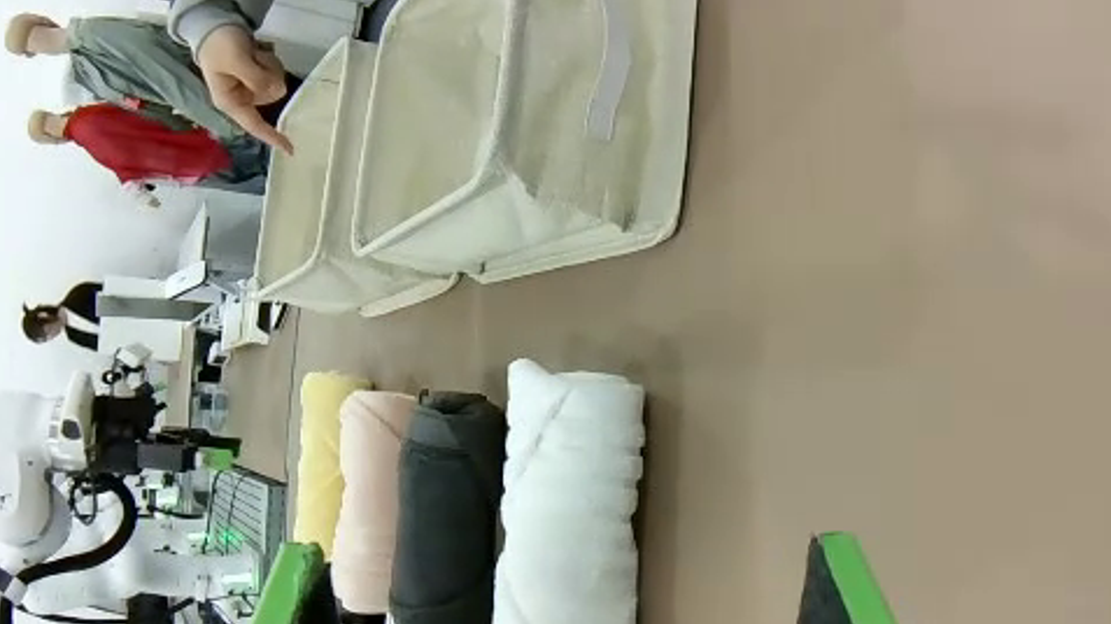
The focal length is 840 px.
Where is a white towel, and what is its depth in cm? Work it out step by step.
Position in the image: (569, 559)
Endpoints: (506, 544), (634, 551)
Span in the image = sqrt((634 - 506)^2 + (551 - 544)^2) = 128 px
True span ≈ 7.4 cm
Distance from the camera = focal length * true span / span in the image = 840 * 7.4 / 128 = 48.6 cm
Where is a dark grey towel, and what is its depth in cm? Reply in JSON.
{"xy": [450, 476], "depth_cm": 61.3}
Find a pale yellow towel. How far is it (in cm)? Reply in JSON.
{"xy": [320, 476], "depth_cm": 90.8}
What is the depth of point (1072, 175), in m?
0.297
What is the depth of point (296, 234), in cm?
92.9
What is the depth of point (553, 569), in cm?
45.8
